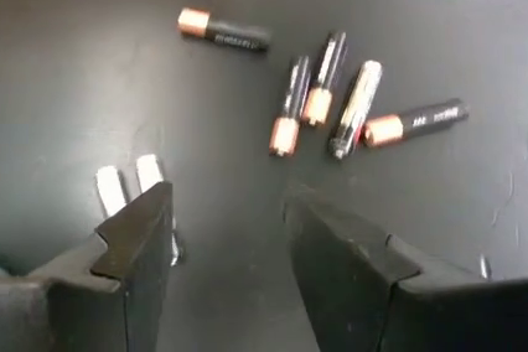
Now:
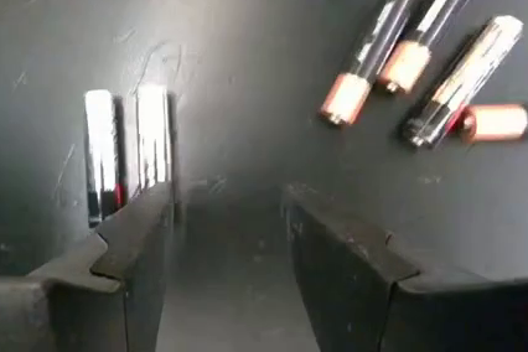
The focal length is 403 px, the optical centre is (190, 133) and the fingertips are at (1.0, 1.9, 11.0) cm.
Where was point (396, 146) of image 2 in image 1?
[327, 161]
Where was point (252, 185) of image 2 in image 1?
[235, 213]
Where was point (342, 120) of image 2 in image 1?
[285, 152]
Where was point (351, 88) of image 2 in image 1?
[286, 128]
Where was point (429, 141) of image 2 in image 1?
[346, 152]
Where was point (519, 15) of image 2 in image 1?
[379, 59]
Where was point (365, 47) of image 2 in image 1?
[287, 98]
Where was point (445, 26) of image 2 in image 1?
[335, 74]
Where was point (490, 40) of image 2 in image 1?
[365, 78]
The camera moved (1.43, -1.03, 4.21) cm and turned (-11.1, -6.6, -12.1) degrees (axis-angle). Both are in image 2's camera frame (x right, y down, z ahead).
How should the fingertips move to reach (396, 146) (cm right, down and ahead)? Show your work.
Match in image 1: (327, 161)
Lens distortion: small
With the camera's turn undone = (327, 161) rotated by (11.1, 6.6, 12.1) degrees = (380, 117)
Parallax in y = 117 - 146 = -29 px
Pixels from centre = 117 - 133 = -16 px
Depth = (focal length * move down - pixels from centre * move ahead) / parallax = (403 * (-1.03) - (-16) * 4.21) / (-29) = (-415.09 - (-67.36)) / (-29) = -347.73 / (-29) = 12.0 cm
Right of the camera = (x - centre x) * depth / focal length = (396 - 190) * 12.0 / 403 = 6.1 cm
Down from the camera = (y - centre y) * depth / focal length = (146 - 133) * 12.0 / 403 = 0.4 cm
From the fingertips = (right, down, depth) - fingertips = (6.1, 0.4, 12.0) - (1.0, 1.9, 11.0) = (5.1, -1.5, 1.0) cm
Would the fingertips close on that exact spot? no
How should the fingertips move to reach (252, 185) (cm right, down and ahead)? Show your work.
Match in image 1: (235, 213)
Lens distortion: small
With the camera's turn undone = (235, 213) rotated by (11.1, 6.6, 12.1) degrees = (271, 148)
Parallax in y = 148 - 185 = -37 px
Pixels from centre = 148 - 133 = 15 px
Depth = (focal length * move down - pixels from centre * move ahead) / parallax = (403 * (-1.03) - 15 * 4.21) / (-37) = (-415.09 - 63.15) / (-37) = -478.24 / (-37) = 12.9 cm
Right of the camera = (x - centre x) * depth / focal length = (252 - 190) * 12.9 / 403 = 2.0 cm
Down from the camera = (y - centre y) * depth / focal length = (185 - 133) * 12.9 / 403 = 1.7 cm
From the fingertips = (right, down, depth) - fingertips = (2.0, 1.7, 12.9) - (1.0, 1.9, 11.0) = (1.0, -0.2, 1.9) cm
Would the fingertips close on that exact spot? no
